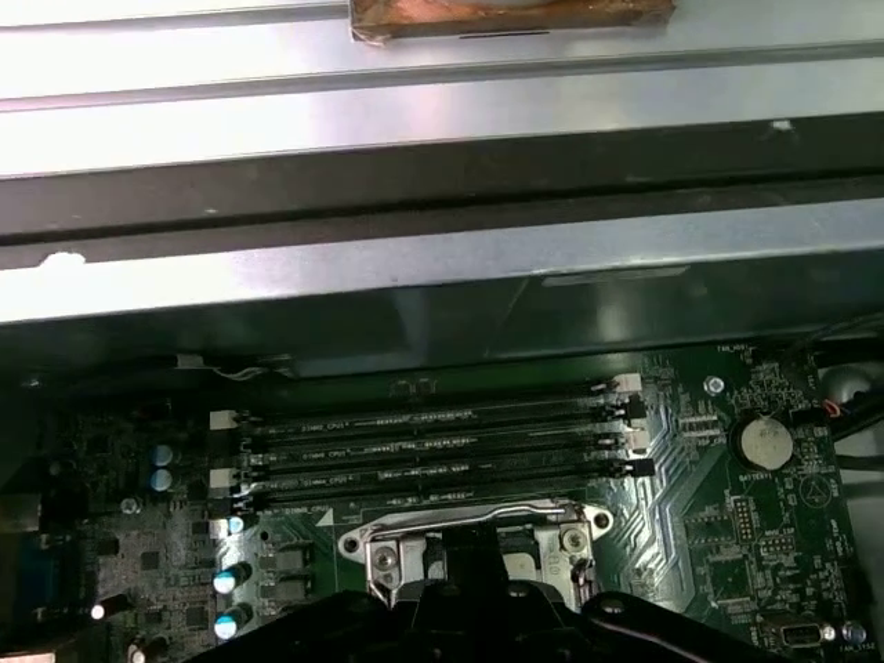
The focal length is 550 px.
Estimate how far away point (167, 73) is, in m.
0.26
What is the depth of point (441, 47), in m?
0.27
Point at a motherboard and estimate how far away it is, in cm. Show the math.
Pixel: (673, 473)
Edge pixels: (89, 504), (844, 503)
Apparent size = √((844 − 89)² + (504 − 503)²) = 755 px
Actual size ≈ 28.9 cm
Depth = focal length × actual size / apparent size = 550 × 28.9 / 755 = 21.1 cm
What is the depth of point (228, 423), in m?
0.19
